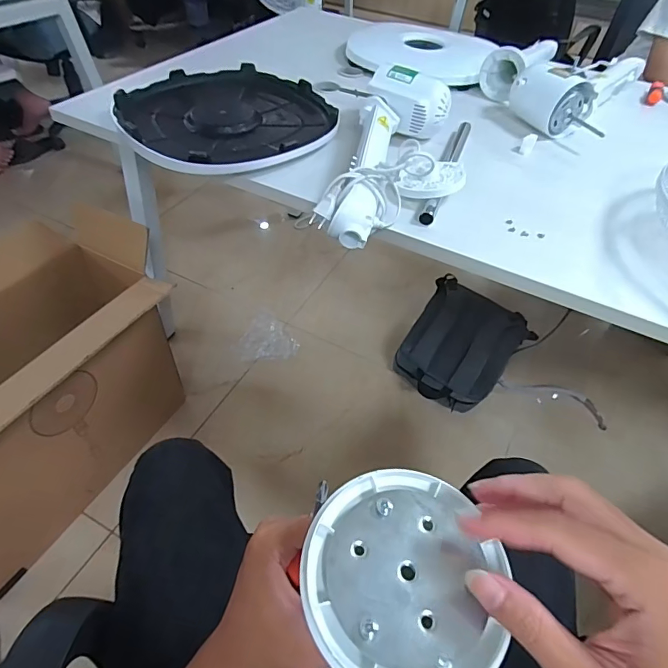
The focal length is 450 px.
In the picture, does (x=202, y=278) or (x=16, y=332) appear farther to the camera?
(x=202, y=278)

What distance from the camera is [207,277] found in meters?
1.81

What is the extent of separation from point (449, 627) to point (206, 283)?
67.14 inches

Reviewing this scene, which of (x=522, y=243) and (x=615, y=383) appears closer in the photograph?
(x=522, y=243)

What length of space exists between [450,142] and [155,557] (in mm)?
875

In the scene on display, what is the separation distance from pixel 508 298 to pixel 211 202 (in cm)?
132.9

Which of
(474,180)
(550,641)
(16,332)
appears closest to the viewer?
(550,641)

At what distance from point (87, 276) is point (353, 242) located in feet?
2.59

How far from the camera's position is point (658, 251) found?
0.70 m

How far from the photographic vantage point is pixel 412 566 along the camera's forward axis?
0.753 ft

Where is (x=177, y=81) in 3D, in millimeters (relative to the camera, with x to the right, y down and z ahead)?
(-342, -553, 981)

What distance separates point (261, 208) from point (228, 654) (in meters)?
1.91

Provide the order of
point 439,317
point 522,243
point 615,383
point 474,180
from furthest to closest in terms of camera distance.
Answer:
point 615,383
point 439,317
point 474,180
point 522,243

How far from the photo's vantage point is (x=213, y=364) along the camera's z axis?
5.039ft

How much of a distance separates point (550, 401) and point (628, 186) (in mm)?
816

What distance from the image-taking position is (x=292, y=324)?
1645mm

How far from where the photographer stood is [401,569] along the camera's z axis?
22.9 centimetres

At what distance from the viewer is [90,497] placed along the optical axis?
1.14 metres

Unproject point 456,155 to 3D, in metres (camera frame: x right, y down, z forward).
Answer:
(0.236, -0.345, 0.866)

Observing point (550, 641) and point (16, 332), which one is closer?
point (550, 641)

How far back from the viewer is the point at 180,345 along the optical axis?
1540 millimetres

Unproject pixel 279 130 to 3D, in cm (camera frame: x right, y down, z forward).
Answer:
(-10.8, -40.0, 87.9)

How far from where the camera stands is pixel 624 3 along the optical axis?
1.78 m
